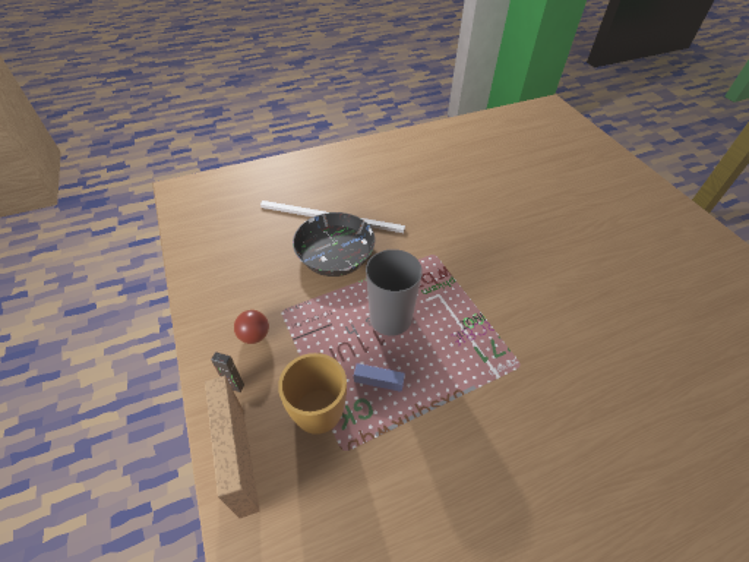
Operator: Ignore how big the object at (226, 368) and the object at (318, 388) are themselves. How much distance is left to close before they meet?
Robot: 6.6 cm
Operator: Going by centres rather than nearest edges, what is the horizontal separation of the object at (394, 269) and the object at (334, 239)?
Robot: 15.8 cm
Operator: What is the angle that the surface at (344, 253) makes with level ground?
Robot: 0 degrees
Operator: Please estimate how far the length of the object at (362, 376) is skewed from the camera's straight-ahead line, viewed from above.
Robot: 78 degrees
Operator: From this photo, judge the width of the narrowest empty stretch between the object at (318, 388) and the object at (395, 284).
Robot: 9.7 cm
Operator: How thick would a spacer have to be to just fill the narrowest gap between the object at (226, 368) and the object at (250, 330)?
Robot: 4.9 cm
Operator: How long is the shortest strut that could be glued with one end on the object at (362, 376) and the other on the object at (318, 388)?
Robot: 2.4 cm
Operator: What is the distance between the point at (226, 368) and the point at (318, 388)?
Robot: 11.8 cm
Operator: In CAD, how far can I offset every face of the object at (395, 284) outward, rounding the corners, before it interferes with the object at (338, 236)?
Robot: 6.0 cm
